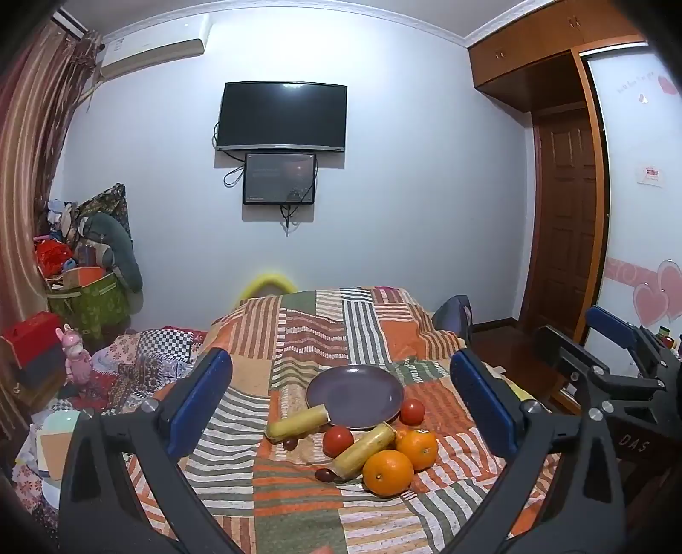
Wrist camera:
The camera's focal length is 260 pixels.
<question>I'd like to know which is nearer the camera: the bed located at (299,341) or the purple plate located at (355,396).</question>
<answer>The purple plate.</answer>
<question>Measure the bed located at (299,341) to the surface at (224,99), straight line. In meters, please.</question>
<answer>Around 1.365 m.</answer>
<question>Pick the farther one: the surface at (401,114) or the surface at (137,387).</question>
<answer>The surface at (401,114).</answer>
